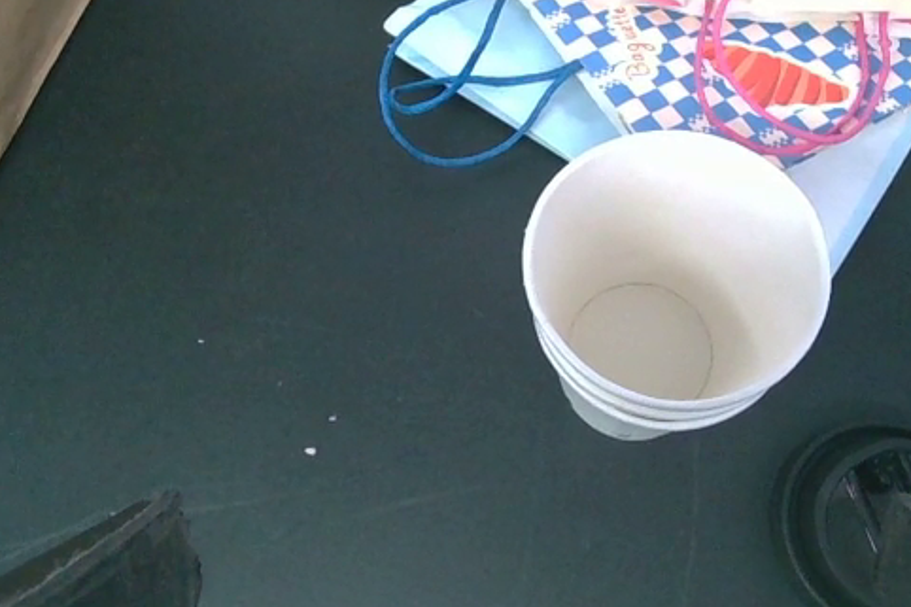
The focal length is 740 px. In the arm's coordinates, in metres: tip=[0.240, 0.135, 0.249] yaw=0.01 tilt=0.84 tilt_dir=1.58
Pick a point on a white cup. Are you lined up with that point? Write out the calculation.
White cup: at (677, 263)
Spot straight below the gripper: (537, 568)
Offset right in the picture ~ 0.057 m
Offset up in the picture ~ 0.112 m
Picture right, in the arm's axes = (cos(yaw), sin(yaw)) = (cos(0.01), sin(0.01)) = (1.000, 0.010)
Picture up, in the arm's axes = (-sin(yaw), cos(yaw)) = (-0.010, 1.000)
Move = offset right * picture right + offset up * picture up = 0.057 * (1.000, 0.010) + 0.112 * (-0.010, 1.000) = (0.056, 0.113) m
New position = tip + move = (0.240, 0.135) + (0.056, 0.113) = (0.296, 0.248) m
Distance to move = sqrt(0.056**2 + 0.113**2) = 0.126 m
Lined up (within 0.02 m)? 0.126 >= 0.02, so no
